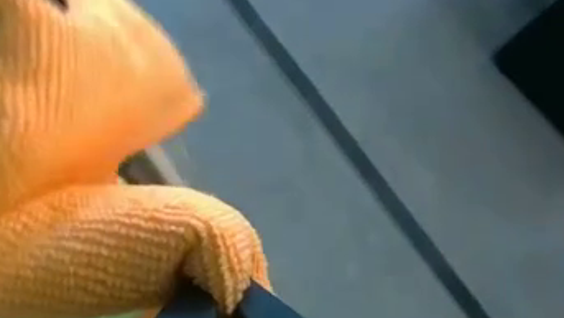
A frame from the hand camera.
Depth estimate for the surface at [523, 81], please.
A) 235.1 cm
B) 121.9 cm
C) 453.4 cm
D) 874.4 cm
A
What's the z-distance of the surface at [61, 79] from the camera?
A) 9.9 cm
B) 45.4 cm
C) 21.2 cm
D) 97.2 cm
A
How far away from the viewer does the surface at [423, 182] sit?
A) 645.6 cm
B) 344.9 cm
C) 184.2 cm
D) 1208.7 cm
C
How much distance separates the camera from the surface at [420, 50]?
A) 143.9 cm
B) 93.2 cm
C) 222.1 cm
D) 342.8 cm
C
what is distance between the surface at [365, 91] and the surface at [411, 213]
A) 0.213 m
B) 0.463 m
B
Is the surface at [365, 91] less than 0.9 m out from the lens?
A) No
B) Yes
A
